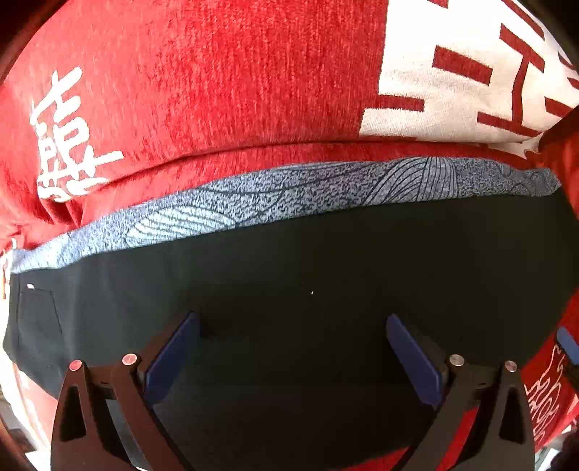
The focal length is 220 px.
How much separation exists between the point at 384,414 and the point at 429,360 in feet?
0.191

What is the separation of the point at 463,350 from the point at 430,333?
3.2cm

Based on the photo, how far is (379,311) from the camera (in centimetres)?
11.1

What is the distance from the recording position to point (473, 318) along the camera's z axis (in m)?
0.103

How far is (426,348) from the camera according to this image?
0.072 m

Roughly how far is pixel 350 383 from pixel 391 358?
27 millimetres

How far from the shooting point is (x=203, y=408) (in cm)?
10.0

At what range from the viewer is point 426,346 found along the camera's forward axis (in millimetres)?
74

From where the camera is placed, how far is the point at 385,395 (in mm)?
97

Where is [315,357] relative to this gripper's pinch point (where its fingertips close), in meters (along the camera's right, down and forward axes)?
(0.013, 0.024, -0.024)

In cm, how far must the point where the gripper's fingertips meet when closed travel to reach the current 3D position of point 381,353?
6.1

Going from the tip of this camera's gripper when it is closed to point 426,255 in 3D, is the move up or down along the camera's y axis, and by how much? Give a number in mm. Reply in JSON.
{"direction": "up", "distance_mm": 29}

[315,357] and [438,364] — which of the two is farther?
[315,357]

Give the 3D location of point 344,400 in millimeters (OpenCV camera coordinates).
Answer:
(29, 83, 98)

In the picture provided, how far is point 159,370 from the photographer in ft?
0.217

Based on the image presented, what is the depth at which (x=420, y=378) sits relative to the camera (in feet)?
0.219

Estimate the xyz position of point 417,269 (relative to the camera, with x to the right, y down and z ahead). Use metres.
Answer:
(0.075, 0.013, 0.117)

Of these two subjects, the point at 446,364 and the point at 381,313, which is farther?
the point at 381,313

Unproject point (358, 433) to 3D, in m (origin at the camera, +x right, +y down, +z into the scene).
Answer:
(0.037, 0.104, 0.087)

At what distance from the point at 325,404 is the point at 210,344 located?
7.2 centimetres

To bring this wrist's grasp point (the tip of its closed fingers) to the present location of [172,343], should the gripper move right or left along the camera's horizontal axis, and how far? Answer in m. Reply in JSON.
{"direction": "left", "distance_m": 0.051}

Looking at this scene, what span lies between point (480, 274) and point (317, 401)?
0.134 m

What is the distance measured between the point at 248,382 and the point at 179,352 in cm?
4.3

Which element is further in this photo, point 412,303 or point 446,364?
point 412,303

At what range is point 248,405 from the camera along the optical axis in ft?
0.328
